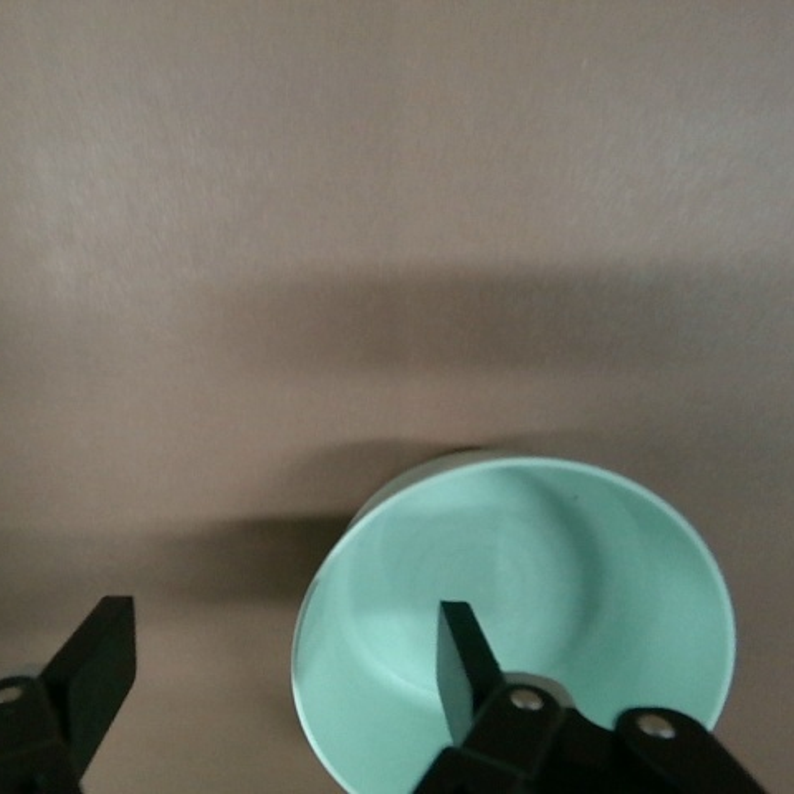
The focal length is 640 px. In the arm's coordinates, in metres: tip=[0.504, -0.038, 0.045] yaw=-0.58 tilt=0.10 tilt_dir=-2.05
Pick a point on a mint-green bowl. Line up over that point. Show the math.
Mint-green bowl: at (594, 588)
Going straight down, the gripper lands at: (293, 563)
Offset right in the image ~ 0.100 m
Offset up in the image ~ -0.010 m
Image right, in the arm's axes = (cos(yaw), sin(yaw)) = (cos(-0.58), sin(-0.58)) = (0.836, -0.548)
Image up, in the arm's axes = (-sin(yaw), cos(yaw)) = (0.548, 0.836)
Move = offset right * image right + offset up * image up = 0.100 * (0.836, -0.548) + (-0.010) * (0.548, 0.836) = (0.078, -0.063) m
Target = tip + move = (0.504, -0.038) + (0.078, -0.063) = (0.582, -0.101) m
Distance to move = sqrt(0.078**2 + (-0.063)**2) = 0.100 m
Lined up before moving (within 0.02 m)? 0.100 >= 0.02, so no
